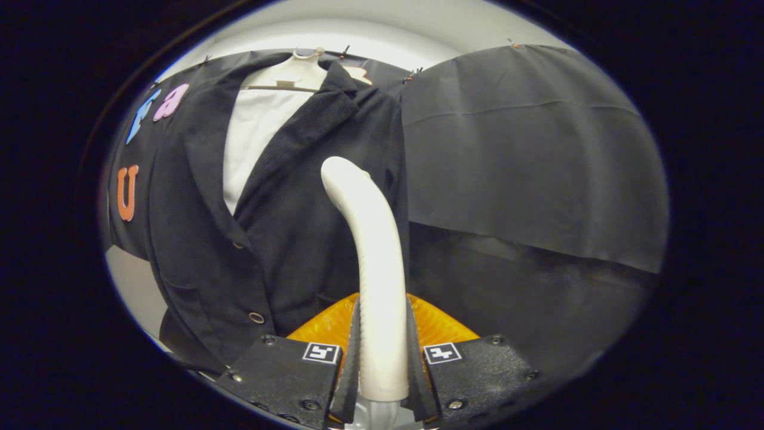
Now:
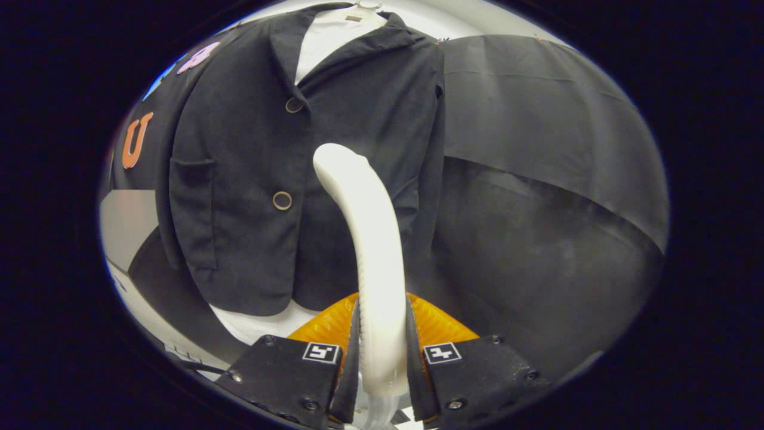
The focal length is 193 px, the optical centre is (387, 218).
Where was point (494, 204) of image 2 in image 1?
[479, 270]
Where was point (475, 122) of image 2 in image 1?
[454, 183]
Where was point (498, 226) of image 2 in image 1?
[484, 291]
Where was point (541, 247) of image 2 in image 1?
[530, 306]
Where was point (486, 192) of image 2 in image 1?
[470, 258]
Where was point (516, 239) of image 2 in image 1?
[504, 302]
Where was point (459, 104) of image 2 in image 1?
[438, 163]
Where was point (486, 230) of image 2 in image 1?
[473, 295]
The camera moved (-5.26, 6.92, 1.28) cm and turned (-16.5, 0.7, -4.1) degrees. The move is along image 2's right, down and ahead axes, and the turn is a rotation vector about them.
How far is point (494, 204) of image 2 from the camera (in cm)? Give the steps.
In image 1: (479, 270)
Lens distortion: too large to triangulate
Estimated depth ~ 39.3 cm
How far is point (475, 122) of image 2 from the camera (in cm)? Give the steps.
In image 1: (454, 183)
Lens distortion: too large to triangulate
Estimated depth ~ 40.3 cm
